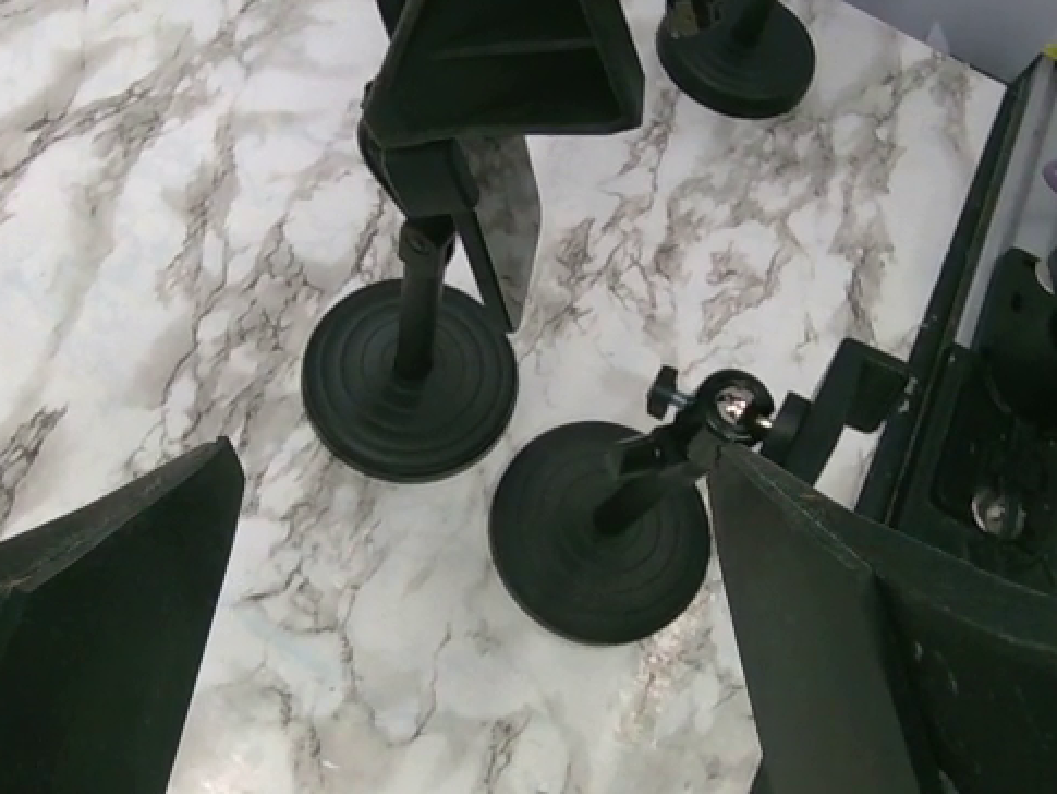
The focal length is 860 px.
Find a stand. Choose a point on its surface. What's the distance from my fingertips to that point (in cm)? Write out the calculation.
Where the fingertips would meet: pixel (472, 467), depth: about 14.9 cm
Stand: pixel (408, 380), depth: about 43.5 cm
Forward = object depth - fingertip depth = 43.5 - 14.9 = 28.6 cm
Right of the fingertips: about -4.5 cm
Down from the fingertips: about -0.8 cm
Total distance = sqrt(forward^2 + right^2 + down^2) = sqrt(28.6^2 + (-4.5)^2 + (-0.8)^2) = 29.0 cm
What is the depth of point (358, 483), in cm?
42.6
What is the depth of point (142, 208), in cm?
47.1
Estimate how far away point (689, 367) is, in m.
0.484
